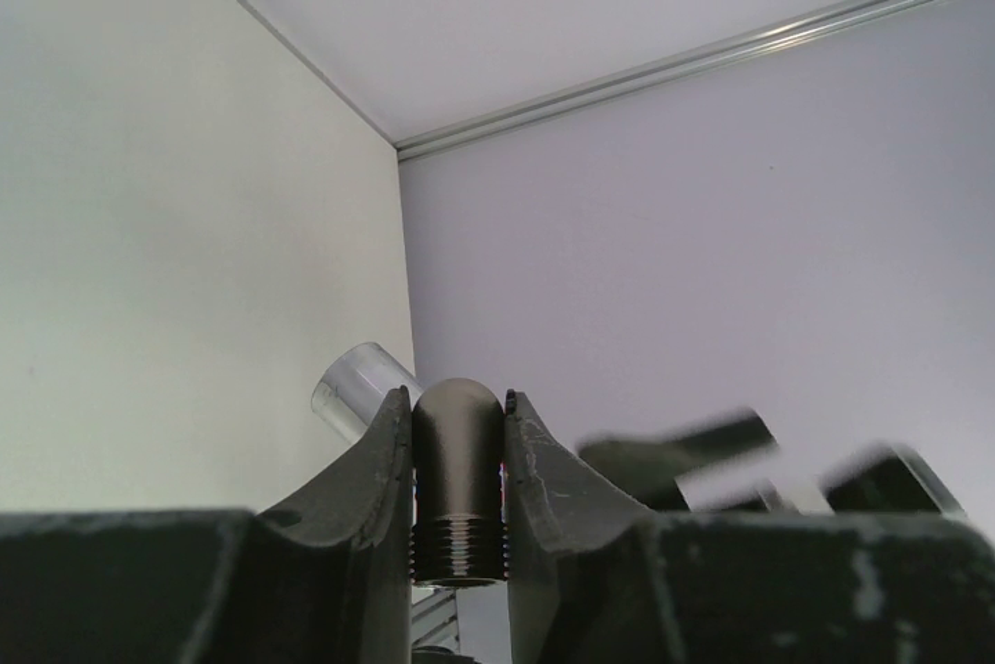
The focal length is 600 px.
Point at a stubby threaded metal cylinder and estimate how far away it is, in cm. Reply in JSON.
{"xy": [456, 536], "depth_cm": 11.5}
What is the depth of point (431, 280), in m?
1.006
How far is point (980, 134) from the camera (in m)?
0.770
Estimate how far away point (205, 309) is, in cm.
53.7
